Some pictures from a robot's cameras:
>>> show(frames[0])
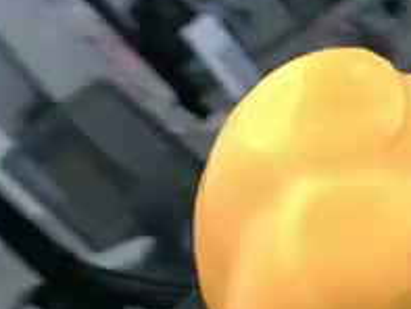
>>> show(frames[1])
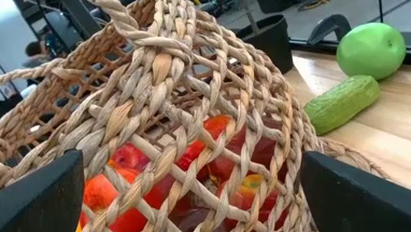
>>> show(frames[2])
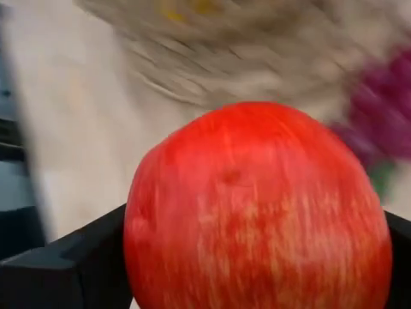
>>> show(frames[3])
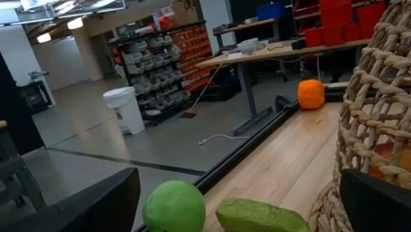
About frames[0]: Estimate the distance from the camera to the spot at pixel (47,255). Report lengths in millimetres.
794 mm

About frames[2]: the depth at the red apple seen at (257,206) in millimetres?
59 mm

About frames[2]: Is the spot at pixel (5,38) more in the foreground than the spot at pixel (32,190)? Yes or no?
no

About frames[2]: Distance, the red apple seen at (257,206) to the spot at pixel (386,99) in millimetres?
150 mm

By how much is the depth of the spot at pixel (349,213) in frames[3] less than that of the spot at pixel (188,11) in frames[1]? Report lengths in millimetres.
155 mm

